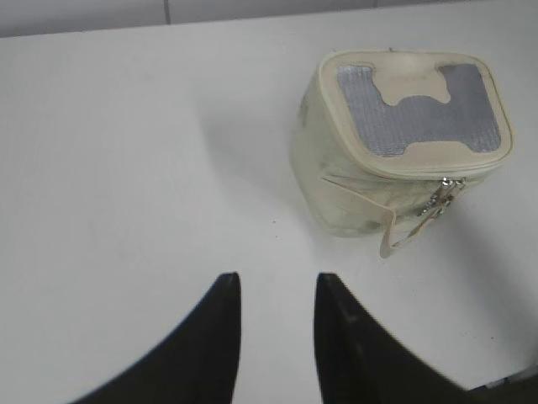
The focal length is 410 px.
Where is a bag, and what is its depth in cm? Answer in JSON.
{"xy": [336, 186], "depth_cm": 40.5}
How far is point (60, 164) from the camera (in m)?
0.481
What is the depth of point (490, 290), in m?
0.456
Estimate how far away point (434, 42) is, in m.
0.675
